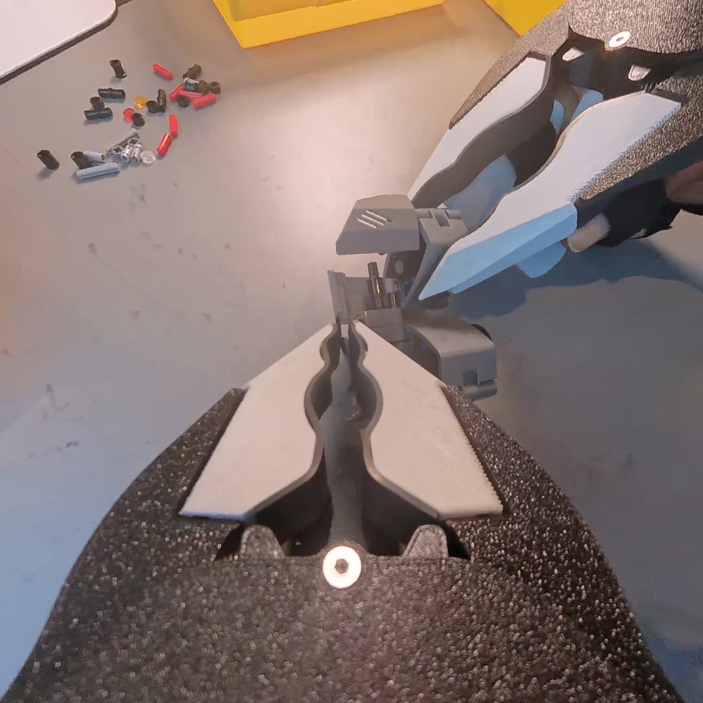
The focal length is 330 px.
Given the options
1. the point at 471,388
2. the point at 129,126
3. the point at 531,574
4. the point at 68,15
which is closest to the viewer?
the point at 531,574

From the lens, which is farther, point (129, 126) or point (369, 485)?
point (129, 126)

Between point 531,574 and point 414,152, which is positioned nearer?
point 531,574

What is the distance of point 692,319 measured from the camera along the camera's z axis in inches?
7.87

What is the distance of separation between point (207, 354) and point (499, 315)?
167mm

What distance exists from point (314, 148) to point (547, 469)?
24.5cm

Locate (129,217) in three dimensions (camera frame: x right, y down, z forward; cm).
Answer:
(-13.5, -8.1, 20.2)

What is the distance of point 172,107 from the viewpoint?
23.6 cm

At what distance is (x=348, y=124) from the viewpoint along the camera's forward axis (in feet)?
0.792

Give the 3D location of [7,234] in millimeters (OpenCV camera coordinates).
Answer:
(-199, -67, 192)

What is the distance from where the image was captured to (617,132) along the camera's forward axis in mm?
115

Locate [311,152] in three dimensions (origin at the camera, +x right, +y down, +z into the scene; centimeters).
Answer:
(-2.7, -13.7, 23.0)

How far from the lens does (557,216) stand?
11.9 centimetres

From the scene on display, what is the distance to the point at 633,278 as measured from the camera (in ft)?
0.683

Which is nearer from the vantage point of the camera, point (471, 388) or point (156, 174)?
point (471, 388)

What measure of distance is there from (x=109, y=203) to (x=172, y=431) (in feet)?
0.494

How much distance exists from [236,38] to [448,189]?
0.241m

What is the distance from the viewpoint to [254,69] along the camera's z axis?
255 mm

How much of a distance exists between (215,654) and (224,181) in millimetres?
239

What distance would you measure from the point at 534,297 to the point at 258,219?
6.94 inches

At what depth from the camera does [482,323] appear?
0.627 feet

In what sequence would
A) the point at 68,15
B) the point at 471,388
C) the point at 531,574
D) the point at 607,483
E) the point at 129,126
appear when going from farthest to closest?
the point at 68,15
the point at 129,126
the point at 607,483
the point at 471,388
the point at 531,574

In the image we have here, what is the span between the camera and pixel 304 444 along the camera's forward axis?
0.078 meters
